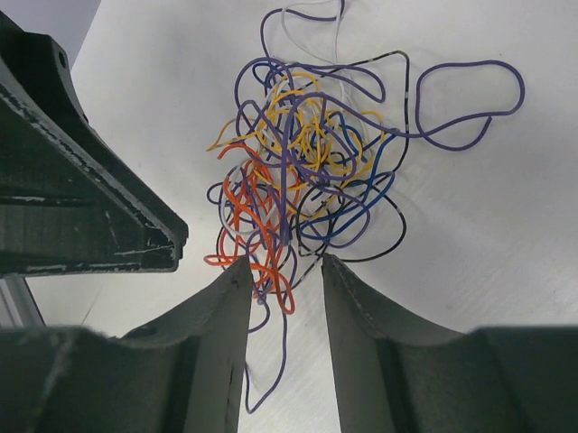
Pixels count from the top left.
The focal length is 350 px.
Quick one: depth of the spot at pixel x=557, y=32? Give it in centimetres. Approximately 16.0 cm.
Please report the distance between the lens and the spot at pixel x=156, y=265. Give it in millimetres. It's about 127 mm away.
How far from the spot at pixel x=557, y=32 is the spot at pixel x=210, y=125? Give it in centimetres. Around 21.2 cm.
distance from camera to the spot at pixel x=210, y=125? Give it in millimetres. Its depth is about 267 mm.
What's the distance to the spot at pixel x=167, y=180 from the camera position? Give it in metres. The depth is 0.287 m.
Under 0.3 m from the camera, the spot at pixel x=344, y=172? Yes.
